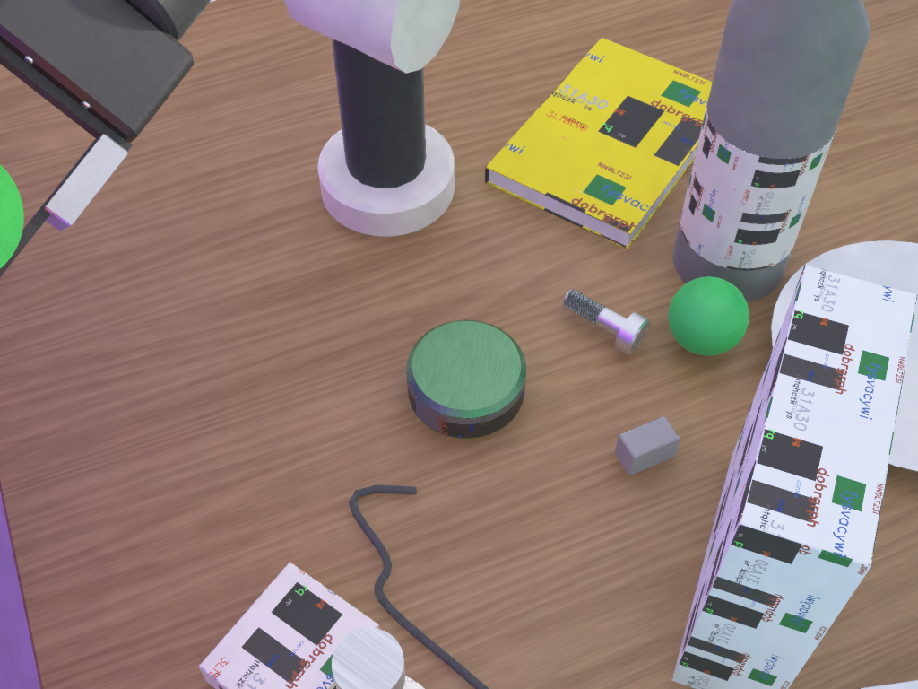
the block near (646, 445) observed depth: 30.2 inches
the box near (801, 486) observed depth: 21.3 inches
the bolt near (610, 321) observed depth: 32.9 inches
